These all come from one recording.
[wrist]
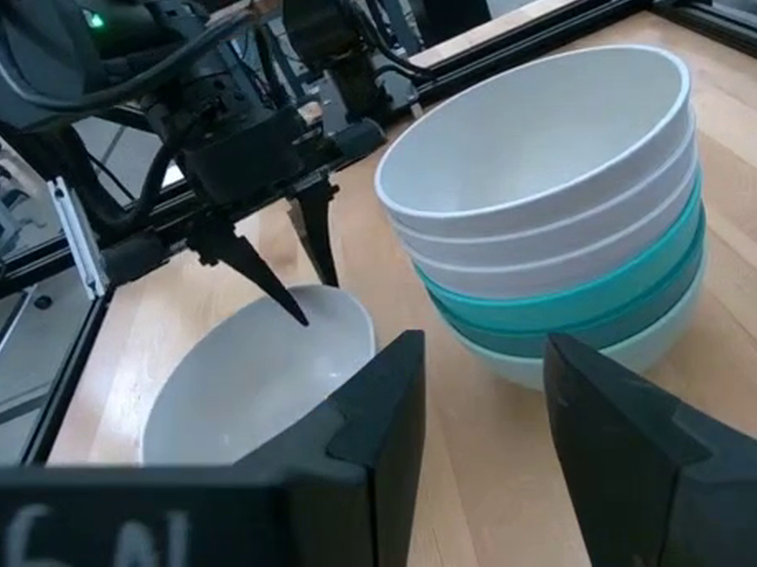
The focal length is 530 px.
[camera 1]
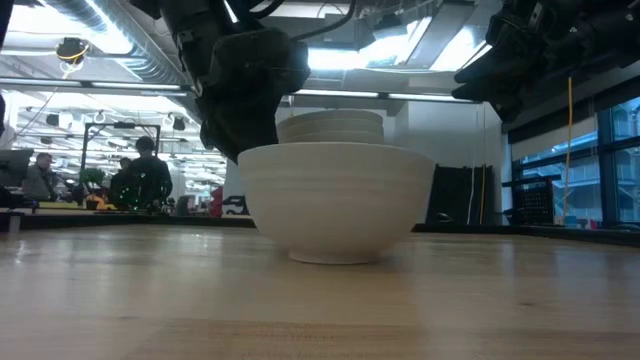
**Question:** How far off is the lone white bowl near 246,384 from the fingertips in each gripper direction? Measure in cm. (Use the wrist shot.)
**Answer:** 14.5 centimeters to the left, 14.5 centimeters down and 21.3 centimeters forward from the fingertips.

